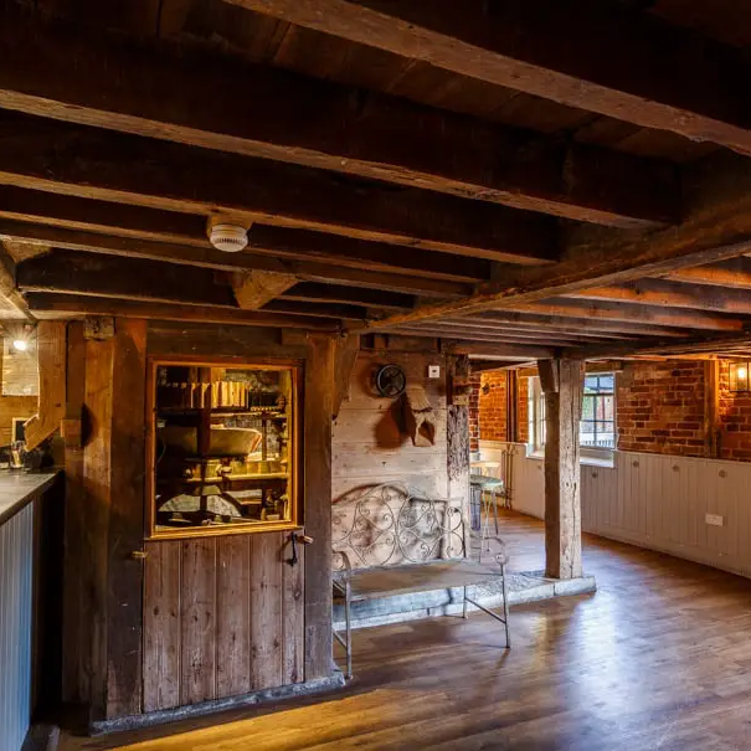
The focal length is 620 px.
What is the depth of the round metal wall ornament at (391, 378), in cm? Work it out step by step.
Edge pixels: (389, 363), (389, 398)
True span ≈ 26.9 cm
Span in the image = 398 - 363 = 35 px
Depth = focal length · true span / span in the image = 620 · 26.9 / 35 = 476.5 cm
